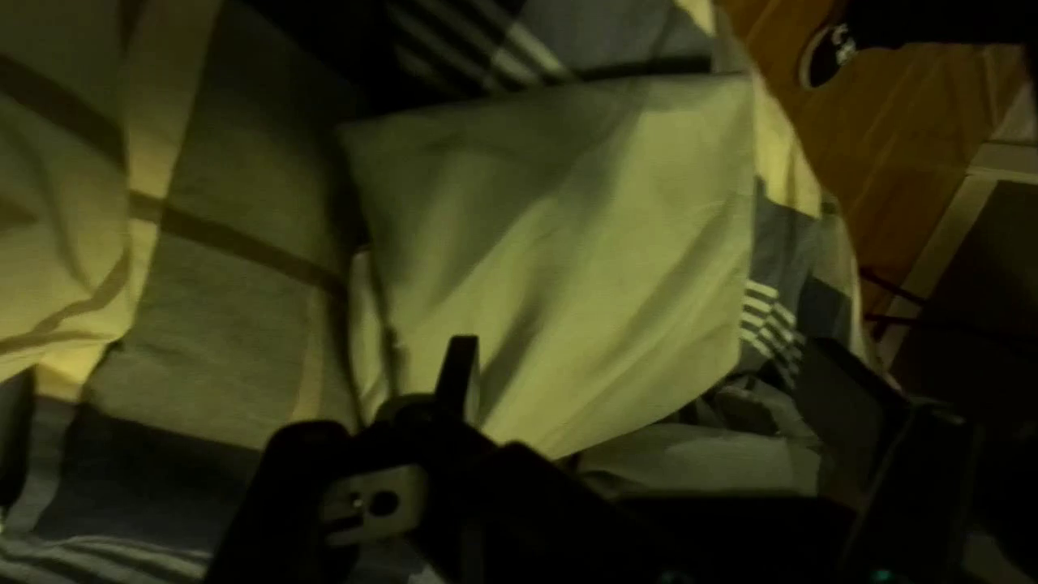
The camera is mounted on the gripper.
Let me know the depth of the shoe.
1.43 m
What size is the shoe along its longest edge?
0.16 m
